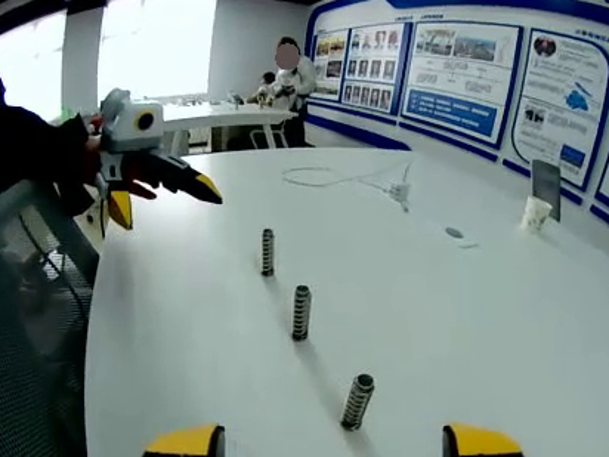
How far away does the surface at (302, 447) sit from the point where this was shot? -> Roughly 0.183 m
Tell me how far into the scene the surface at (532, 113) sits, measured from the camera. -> Roughly 1.646 m
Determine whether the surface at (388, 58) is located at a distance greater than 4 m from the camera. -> Nope
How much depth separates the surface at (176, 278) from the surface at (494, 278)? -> Roughly 0.056 m
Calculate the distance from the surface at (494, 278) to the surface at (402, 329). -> Roughly 0.223 m
